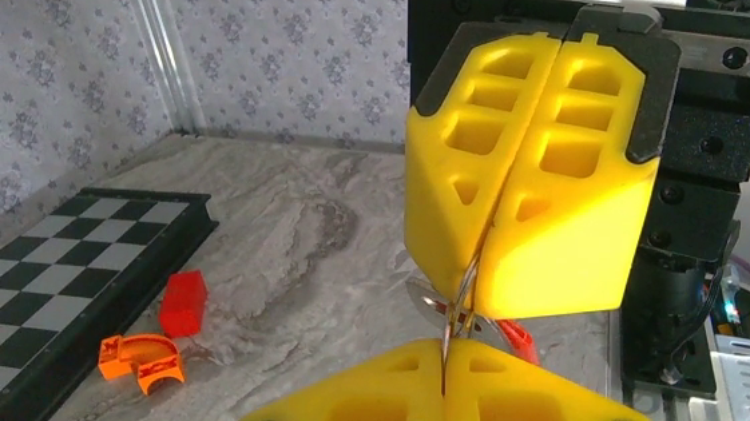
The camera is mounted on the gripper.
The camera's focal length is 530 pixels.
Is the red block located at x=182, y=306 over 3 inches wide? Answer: no
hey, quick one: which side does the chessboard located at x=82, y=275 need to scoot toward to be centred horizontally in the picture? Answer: right
